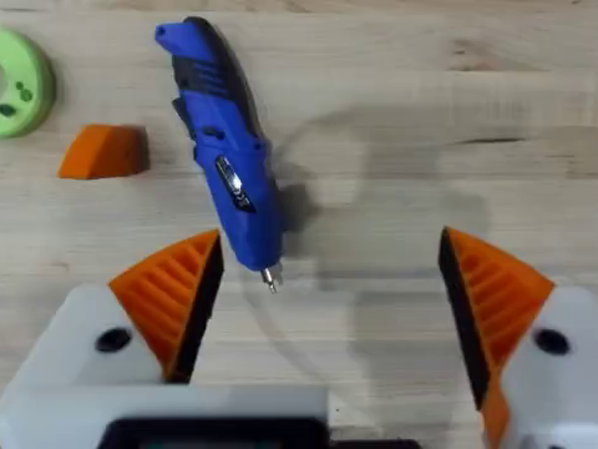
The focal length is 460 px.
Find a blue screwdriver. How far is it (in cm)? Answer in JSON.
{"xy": [213, 106], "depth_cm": 34.6}
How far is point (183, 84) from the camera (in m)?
0.35
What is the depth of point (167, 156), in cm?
38.6
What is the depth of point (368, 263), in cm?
40.4
